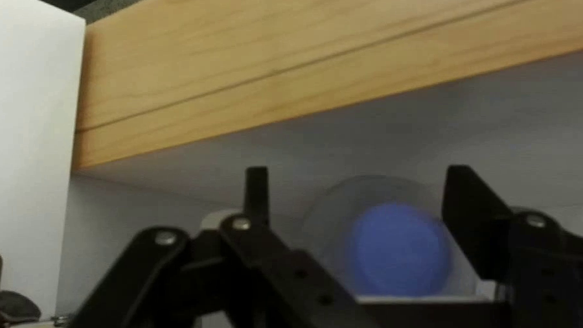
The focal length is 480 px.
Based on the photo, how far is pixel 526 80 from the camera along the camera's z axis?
0.124m

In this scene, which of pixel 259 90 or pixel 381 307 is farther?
pixel 259 90

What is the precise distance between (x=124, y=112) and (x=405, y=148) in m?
0.110

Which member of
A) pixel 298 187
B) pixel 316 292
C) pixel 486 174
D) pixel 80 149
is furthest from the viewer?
pixel 298 187

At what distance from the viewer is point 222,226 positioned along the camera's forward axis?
12.3 centimetres

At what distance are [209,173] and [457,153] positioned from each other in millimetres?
103

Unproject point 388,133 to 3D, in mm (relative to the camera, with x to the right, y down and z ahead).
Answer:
(33, -10, 161)

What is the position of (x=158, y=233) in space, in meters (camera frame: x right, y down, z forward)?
(-0.032, 0.017, 0.115)

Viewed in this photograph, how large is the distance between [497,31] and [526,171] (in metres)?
0.120

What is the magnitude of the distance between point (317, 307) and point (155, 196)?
172 millimetres

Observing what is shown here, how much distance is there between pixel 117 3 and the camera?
0.645 m

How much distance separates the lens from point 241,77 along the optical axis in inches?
6.26

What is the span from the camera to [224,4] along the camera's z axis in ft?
0.559

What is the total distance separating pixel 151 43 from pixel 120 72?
1.9 centimetres

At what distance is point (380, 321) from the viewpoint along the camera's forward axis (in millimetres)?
87

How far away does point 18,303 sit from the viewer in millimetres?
165

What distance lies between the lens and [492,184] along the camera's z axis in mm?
246

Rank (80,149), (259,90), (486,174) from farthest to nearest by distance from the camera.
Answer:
1. (486,174)
2. (80,149)
3. (259,90)

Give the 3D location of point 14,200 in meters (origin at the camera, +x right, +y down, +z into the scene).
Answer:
(-0.101, 0.013, 0.171)

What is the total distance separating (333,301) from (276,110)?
74mm

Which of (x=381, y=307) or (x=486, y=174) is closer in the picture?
(x=381, y=307)

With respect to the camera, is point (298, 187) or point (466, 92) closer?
point (466, 92)

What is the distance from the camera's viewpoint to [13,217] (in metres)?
0.169
